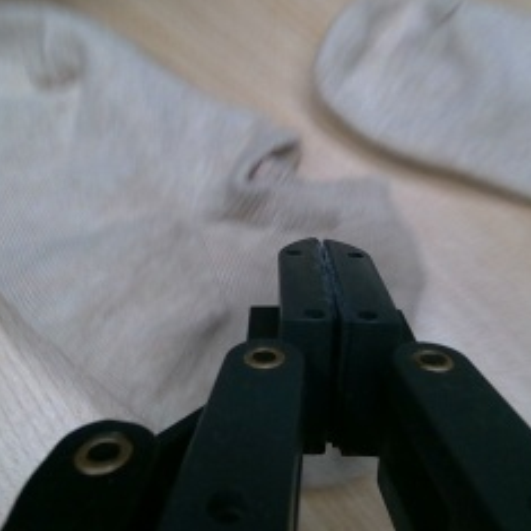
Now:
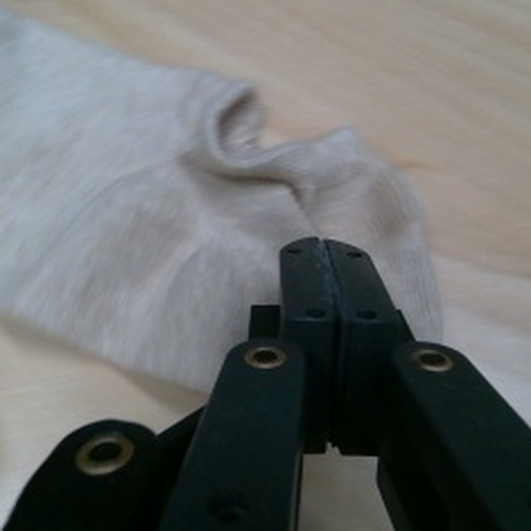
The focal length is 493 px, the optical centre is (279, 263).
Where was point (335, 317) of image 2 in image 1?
on the gripper
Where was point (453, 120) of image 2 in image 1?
out of view
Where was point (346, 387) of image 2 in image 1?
on the gripper
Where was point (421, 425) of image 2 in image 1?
on the gripper
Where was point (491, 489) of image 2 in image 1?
on the gripper
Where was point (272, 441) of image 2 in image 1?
on the gripper
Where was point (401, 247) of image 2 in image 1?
out of view
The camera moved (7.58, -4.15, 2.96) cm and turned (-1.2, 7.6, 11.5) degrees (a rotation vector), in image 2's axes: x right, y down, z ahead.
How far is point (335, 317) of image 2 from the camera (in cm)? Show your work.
In image 1: it moves with the camera, so can't triangulate
Depth by eye ≈ 7.7 cm
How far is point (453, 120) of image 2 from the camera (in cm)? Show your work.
In image 1: out of view, so can't triangulate
Depth by eye ≈ 14.0 cm
